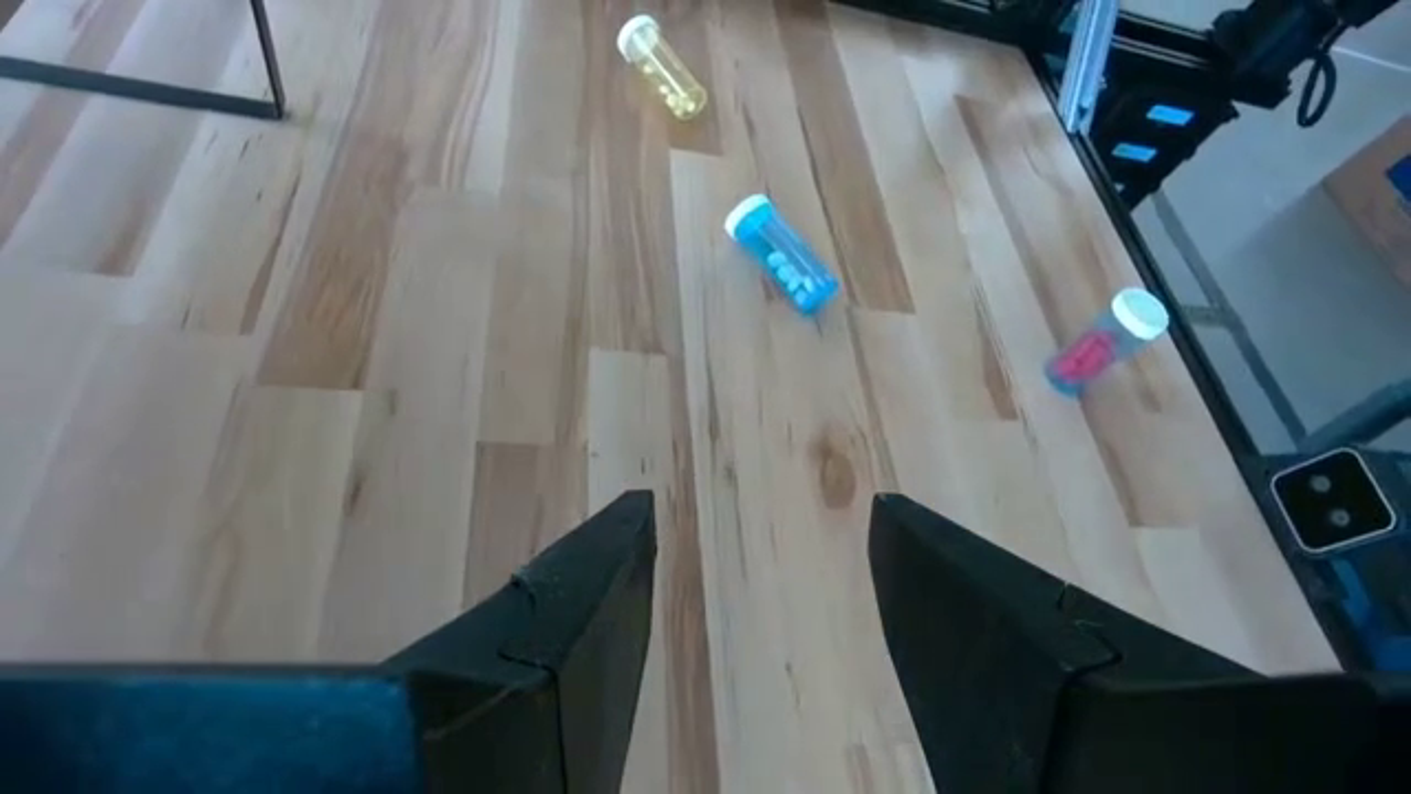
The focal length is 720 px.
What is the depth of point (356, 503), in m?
0.257
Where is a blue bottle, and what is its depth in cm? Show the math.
Position in the image: (757, 228)
Edge pixels: (739, 206), (825, 301)
Apparent size = √((825 - 739)² + (301 - 206)²) = 128 px
Actual size ≈ 6.5 cm
Depth = focal length · actual size / apparent size = 720 · 6.5 / 128 = 36.6 cm
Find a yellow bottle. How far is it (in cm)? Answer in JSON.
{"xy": [644, 47], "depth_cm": 42.0}
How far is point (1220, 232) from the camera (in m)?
2.347
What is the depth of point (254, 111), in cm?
33.6
